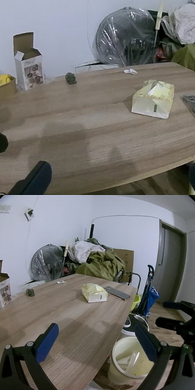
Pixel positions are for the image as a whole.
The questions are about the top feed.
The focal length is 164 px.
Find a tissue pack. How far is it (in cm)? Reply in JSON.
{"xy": [153, 102], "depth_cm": 36.7}
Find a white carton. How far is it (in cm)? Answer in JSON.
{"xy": [29, 70], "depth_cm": 53.9}
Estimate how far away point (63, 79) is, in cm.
64.4
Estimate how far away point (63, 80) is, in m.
0.637
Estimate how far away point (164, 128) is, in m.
0.346
